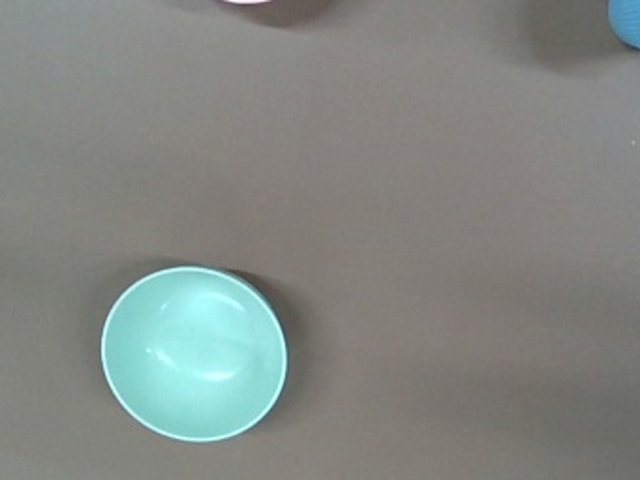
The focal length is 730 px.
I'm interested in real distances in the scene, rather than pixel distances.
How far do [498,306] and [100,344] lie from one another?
1.050 ft

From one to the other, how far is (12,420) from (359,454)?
291 mm

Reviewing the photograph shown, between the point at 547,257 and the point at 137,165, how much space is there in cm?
32.0

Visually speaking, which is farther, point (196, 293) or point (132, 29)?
point (196, 293)

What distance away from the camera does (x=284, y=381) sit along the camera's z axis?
1.942 feet

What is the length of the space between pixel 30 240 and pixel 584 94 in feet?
1.432

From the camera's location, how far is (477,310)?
56.6cm

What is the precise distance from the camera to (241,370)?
0.580 m

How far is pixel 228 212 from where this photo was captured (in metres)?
0.563

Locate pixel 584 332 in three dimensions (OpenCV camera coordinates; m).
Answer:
(0.210, 0.073, 0.564)

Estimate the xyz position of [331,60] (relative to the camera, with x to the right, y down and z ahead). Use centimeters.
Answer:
(0.9, -13.1, 53.0)

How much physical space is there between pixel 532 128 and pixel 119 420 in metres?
0.406

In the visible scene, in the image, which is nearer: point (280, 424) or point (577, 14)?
point (577, 14)

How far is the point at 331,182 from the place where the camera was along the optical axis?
0.551 metres

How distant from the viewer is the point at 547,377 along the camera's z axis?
0.574 metres

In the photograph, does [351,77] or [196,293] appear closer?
[351,77]

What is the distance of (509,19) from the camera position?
0.515 meters

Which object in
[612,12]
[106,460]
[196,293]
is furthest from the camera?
[106,460]

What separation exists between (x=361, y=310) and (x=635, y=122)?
0.821 ft

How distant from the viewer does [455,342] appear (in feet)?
1.880

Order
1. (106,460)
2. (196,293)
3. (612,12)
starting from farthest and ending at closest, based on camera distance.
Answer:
(106,460), (196,293), (612,12)

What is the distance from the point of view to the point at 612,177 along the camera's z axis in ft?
1.753

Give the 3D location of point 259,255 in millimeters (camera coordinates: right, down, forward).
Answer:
(-46, 12, 569)
